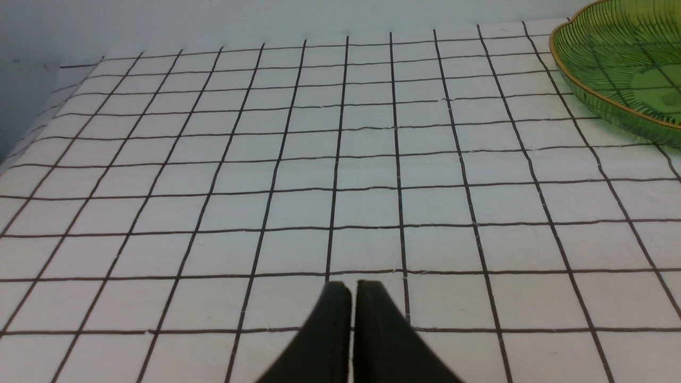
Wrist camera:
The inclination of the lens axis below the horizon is 42 degrees.
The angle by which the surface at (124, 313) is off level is 0 degrees.
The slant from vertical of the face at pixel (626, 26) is 37 degrees.
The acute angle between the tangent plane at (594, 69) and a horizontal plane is 6 degrees.
